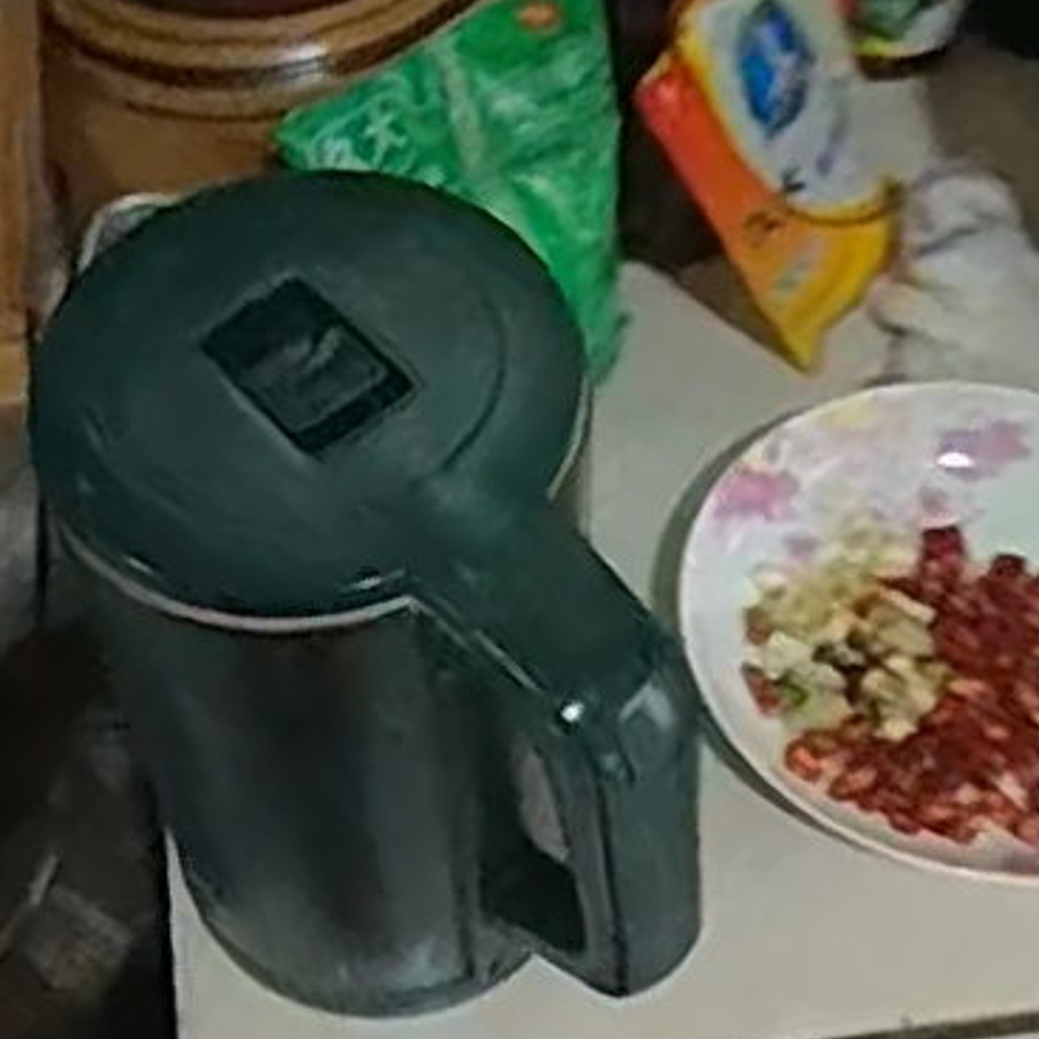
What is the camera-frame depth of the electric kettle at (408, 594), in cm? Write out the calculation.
Opposite edges: (235, 182), (485, 995)
Real size across the view ≈ 24.5 cm
Apparent size = √((485 - 235)² + (995 - 182)²) = 851 px
Focal length ≈ 1690 px
Distance from the camera = focal length × real size / apparent size = 1690 × 24.5 / 851 = 48.7 cm
